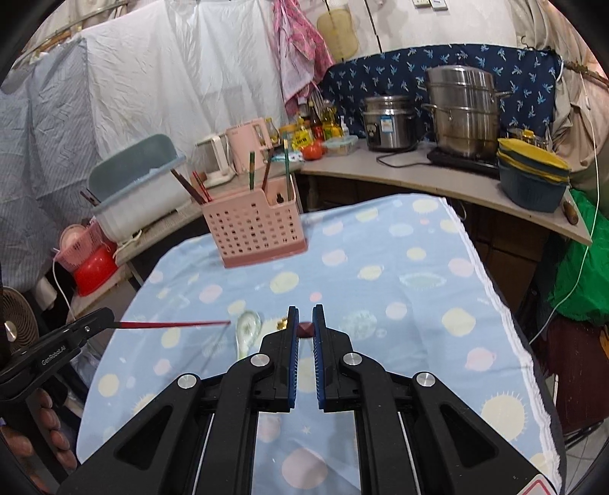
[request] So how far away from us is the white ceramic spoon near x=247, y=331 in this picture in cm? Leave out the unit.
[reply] 33.3
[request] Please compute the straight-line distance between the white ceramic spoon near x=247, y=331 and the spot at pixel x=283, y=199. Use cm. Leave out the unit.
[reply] 27.6
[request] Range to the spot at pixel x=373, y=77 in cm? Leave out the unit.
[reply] 98.3
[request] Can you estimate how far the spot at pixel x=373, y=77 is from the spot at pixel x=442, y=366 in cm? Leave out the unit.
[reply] 136.1
